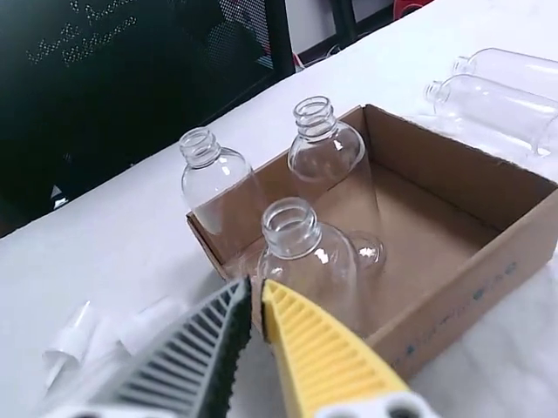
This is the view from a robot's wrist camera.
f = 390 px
depth to point 492,181 (inches) = 9.7
camera-to-cardboard box seen at 471,270 distance (inches) = 7.5
estimated depth of point 382,391 (inches) = 3.3
lens-to-point 296,374 distance (inches) = 3.7
3D distance between the cardboard box seen at 471,270 and point 234,185 (inches) = 5.6
point 375,145 camera range (inches) = 13.6
point 472,275 distance from viewpoint (inches) = 7.6
